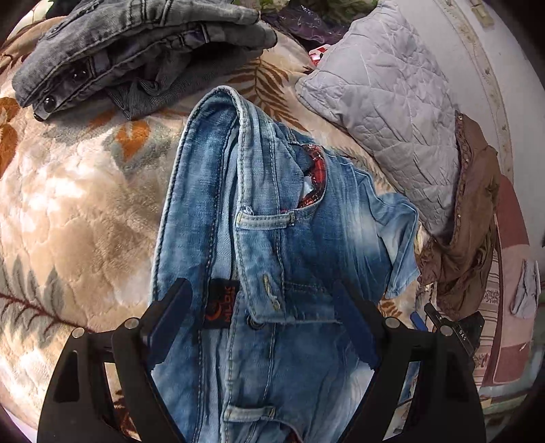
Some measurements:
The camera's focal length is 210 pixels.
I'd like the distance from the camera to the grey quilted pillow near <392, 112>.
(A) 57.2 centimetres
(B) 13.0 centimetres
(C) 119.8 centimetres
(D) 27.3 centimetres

(D) 27.3 centimetres

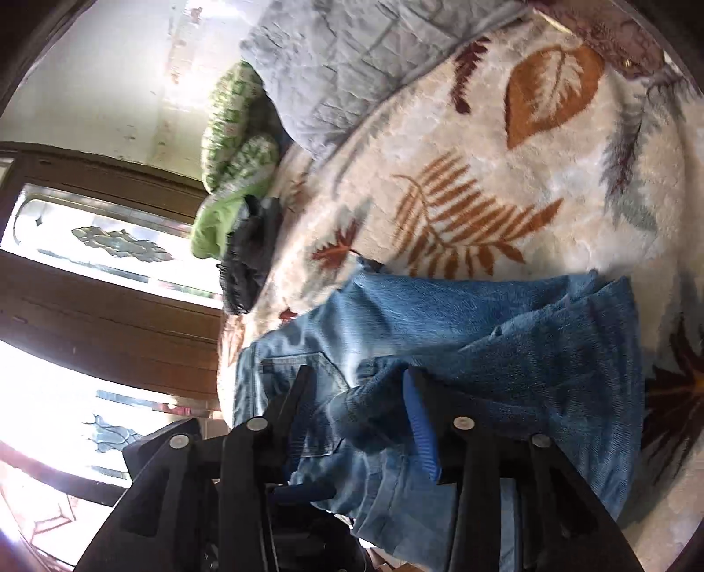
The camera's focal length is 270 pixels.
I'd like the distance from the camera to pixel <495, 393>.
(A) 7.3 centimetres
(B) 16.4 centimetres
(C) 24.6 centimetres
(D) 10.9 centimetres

(D) 10.9 centimetres

